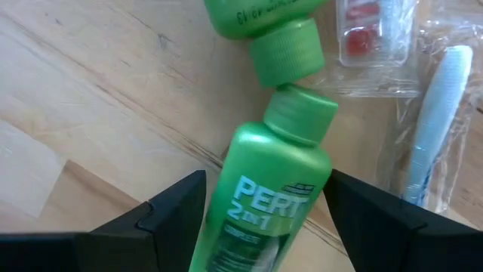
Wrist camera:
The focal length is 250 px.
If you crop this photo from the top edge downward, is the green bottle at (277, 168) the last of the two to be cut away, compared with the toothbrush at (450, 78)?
Yes.
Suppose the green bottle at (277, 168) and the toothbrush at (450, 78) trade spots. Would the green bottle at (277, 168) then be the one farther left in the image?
No.
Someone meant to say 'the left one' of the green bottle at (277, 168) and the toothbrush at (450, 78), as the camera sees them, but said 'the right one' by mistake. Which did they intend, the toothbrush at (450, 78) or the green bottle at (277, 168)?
The green bottle.
